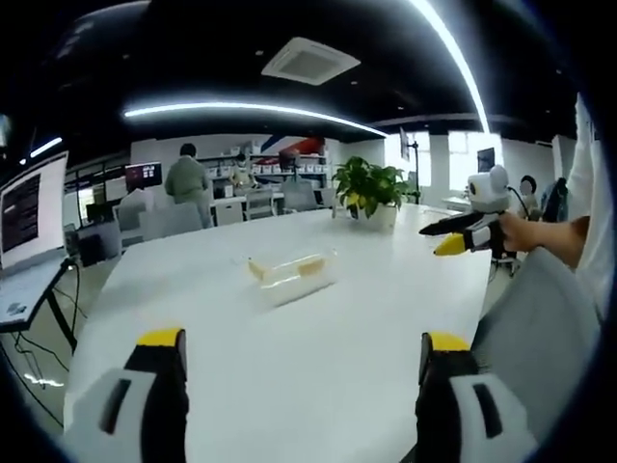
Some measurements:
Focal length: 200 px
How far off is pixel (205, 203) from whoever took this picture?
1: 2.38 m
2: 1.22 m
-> 1
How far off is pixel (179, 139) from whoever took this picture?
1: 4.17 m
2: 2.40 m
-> 1
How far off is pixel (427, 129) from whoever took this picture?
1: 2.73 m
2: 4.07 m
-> 2
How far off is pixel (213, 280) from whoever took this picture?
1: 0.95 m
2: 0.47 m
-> 2
